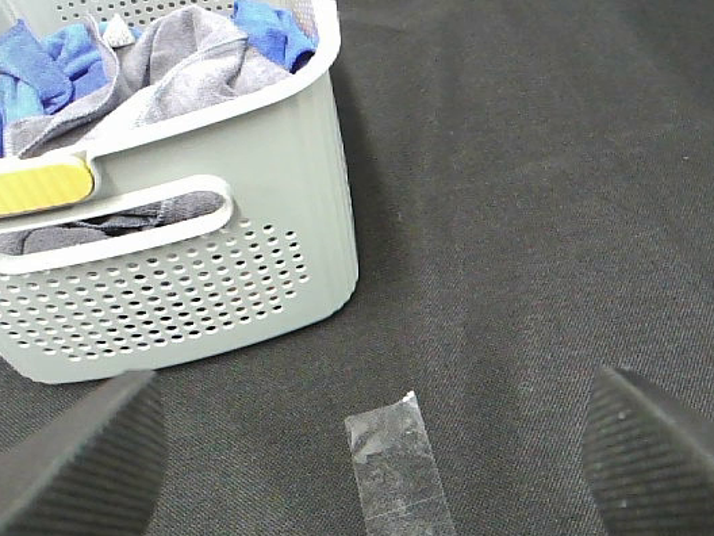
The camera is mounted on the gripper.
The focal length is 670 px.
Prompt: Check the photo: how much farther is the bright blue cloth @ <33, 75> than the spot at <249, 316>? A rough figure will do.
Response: Around 0.09 m

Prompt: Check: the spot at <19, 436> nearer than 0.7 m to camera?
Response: Yes

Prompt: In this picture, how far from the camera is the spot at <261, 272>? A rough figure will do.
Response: Around 0.38 m

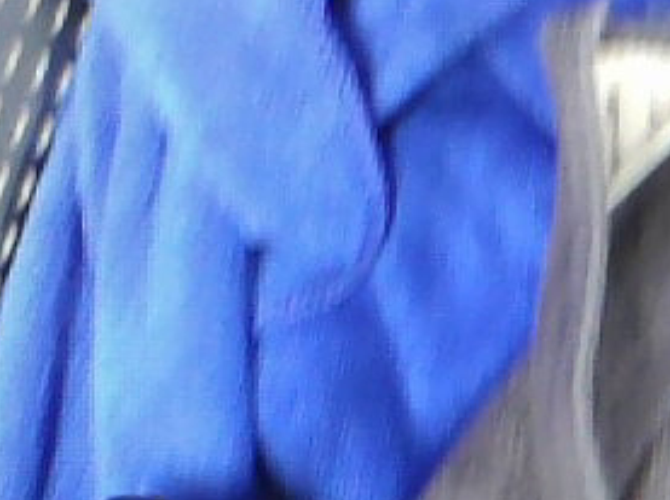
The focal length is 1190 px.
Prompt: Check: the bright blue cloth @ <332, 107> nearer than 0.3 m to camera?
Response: Yes

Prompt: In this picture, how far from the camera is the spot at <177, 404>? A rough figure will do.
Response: Around 0.20 m

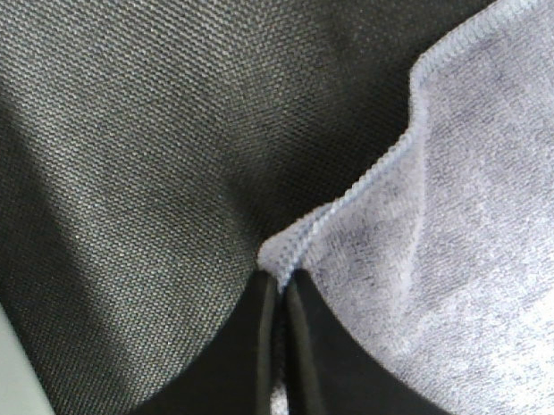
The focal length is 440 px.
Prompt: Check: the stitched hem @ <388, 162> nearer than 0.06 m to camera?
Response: No

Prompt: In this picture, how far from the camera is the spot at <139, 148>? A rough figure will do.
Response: Around 0.15 m

